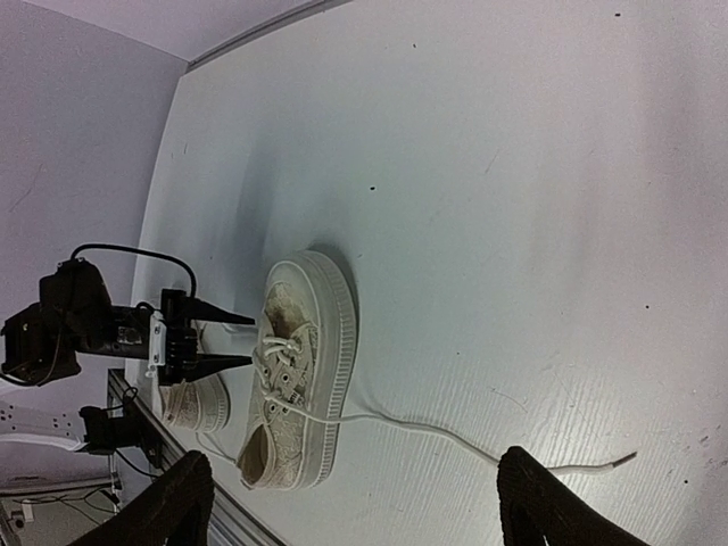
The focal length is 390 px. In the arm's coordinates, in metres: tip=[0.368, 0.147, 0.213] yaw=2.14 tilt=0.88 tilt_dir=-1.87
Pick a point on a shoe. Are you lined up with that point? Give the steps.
Shoe: at (304, 352)
Where the gripper would land if lowered straight down: (538, 379)
Offset right in the image ~ -0.194 m
Offset up in the image ~ 0.023 m
Image right, in the arm's axes = (cos(yaw), sin(yaw)) = (cos(2.14), sin(2.14)) = (-0.539, 0.842)
Image up, in the arm's axes = (-sin(yaw), cos(yaw)) = (-0.842, -0.539)
Move = offset right * image right + offset up * image up = -0.194 * (-0.539, 0.842) + 0.023 * (-0.842, -0.539) = (0.085, -0.176) m
Target = tip + move = (0.368, 0.147) + (0.085, -0.176) = (0.453, -0.029) m
Distance to move = sqrt(0.085**2 + (-0.176)**2) = 0.195 m
Lined up (within 0.02 m)? 0.195 >= 0.02, so no
